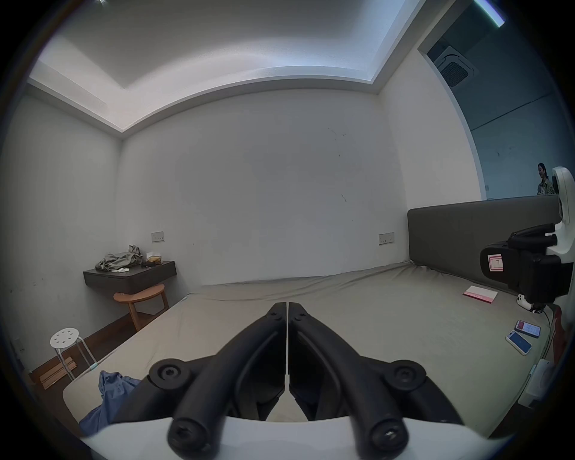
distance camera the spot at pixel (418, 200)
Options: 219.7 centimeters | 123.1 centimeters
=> 123.1 centimeters
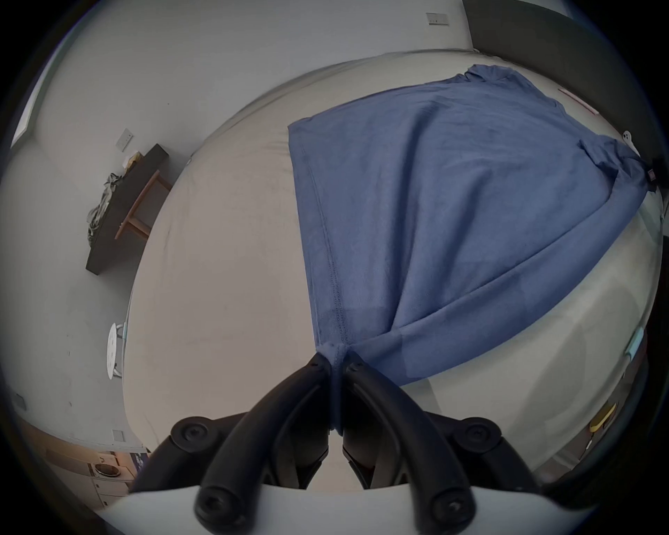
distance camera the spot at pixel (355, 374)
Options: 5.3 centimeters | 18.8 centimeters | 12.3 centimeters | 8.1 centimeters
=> 8.1 centimeters
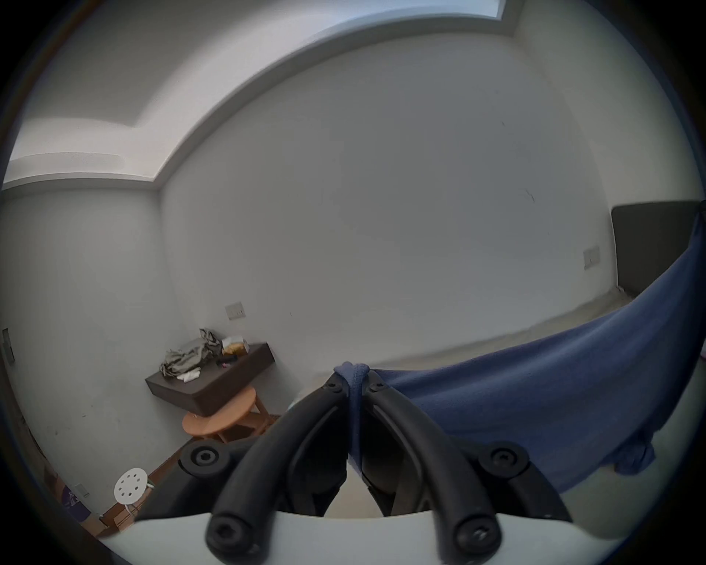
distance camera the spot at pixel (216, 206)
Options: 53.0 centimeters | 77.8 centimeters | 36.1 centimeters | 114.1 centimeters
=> 114.1 centimeters
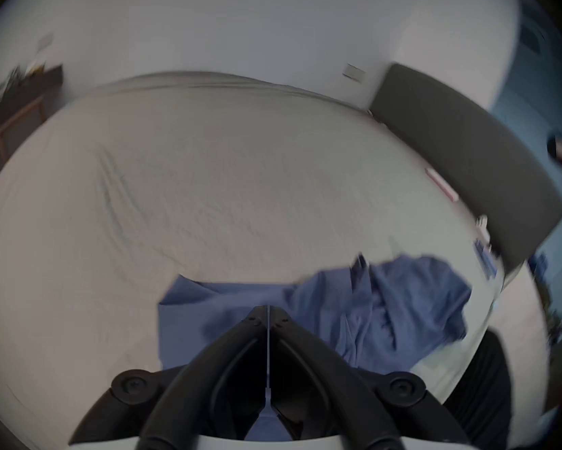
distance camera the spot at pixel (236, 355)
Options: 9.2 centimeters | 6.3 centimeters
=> 6.3 centimeters
